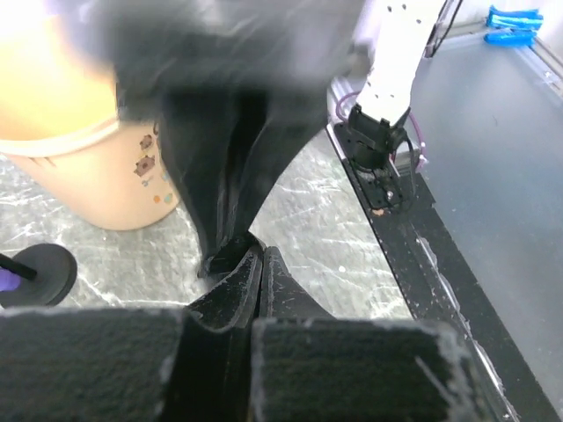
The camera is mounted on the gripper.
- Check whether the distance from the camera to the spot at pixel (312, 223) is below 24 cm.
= no
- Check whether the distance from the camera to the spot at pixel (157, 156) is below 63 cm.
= yes
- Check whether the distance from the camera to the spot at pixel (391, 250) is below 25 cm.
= no
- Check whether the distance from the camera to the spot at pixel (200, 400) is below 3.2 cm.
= no
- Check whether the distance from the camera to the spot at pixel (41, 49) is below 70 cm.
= yes
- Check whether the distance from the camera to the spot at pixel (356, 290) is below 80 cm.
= yes
